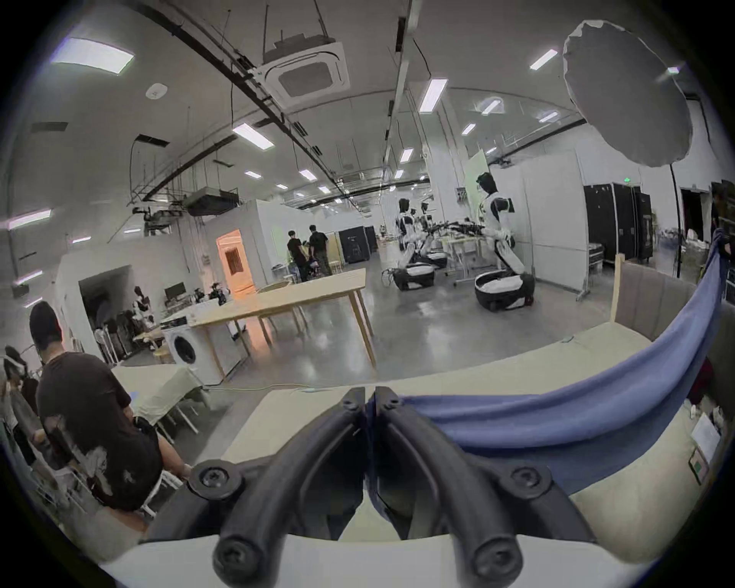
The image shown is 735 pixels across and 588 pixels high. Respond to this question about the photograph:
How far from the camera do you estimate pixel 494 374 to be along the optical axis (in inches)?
29.99

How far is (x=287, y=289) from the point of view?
6.841 feet

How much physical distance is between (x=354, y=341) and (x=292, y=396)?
4.742 ft

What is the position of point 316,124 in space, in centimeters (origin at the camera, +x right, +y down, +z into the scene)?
(-159.2, -522.5, 520.2)

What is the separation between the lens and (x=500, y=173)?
105.35 inches

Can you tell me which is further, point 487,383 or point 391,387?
point 391,387

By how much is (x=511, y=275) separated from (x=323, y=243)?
4555 millimetres

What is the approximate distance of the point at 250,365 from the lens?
2211mm

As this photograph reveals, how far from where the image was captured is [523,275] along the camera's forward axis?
2.026m

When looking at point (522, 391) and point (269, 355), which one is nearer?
point (522, 391)

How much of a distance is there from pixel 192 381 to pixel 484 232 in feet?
9.308

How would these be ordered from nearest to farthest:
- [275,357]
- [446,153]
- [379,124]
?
[275,357] < [446,153] < [379,124]

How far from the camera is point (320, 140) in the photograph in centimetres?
628.9

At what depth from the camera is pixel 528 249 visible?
8.549 feet

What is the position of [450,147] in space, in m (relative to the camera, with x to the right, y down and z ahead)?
(2.115, -3.772, 4.483)

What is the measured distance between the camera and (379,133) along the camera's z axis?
6281 millimetres

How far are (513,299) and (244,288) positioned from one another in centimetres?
737.0

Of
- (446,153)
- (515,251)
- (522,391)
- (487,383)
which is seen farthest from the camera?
(446,153)

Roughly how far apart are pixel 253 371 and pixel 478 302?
275.6cm

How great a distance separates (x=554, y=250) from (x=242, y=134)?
502.8 cm

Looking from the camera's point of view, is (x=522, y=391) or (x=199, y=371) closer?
(x=522, y=391)

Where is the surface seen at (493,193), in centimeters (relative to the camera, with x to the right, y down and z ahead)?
(134.1, -108.7, 192.1)

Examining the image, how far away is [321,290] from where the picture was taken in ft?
5.585
